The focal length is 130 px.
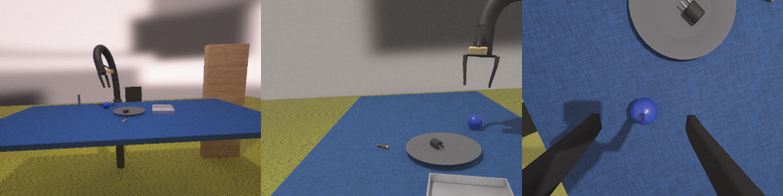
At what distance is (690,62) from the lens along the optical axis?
0.952 ft

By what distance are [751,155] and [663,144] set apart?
0.230 metres

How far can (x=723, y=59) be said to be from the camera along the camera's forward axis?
0.296m

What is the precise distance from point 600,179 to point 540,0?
40.5 centimetres

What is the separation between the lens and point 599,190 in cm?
29.4

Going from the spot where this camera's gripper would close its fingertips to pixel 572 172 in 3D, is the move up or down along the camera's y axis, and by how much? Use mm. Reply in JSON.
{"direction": "down", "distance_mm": 146}

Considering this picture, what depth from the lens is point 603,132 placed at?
28.5 cm

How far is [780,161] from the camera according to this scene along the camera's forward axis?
329 mm

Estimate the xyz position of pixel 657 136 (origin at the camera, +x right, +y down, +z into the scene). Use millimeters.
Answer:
(11, 91, 296)

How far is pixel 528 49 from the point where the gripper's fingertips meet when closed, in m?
0.312

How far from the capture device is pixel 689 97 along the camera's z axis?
29.6 centimetres

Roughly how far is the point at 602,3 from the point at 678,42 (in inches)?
7.10

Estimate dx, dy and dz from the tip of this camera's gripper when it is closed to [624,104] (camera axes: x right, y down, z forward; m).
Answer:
(-0.054, -0.008, 0.169)

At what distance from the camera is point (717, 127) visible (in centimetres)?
30.7

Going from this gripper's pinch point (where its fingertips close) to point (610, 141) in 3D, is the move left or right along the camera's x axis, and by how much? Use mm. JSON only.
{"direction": "left", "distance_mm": 88}

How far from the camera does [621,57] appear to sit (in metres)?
0.277

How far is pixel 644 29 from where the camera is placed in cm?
26.2

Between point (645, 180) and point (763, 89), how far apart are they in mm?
366

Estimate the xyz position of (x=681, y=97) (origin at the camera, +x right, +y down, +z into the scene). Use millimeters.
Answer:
(67, -2, 294)

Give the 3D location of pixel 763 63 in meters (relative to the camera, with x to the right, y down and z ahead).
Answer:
(0.271, -0.084, 0.305)

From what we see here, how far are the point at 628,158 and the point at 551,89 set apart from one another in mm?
227

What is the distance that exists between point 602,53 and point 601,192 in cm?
31.8
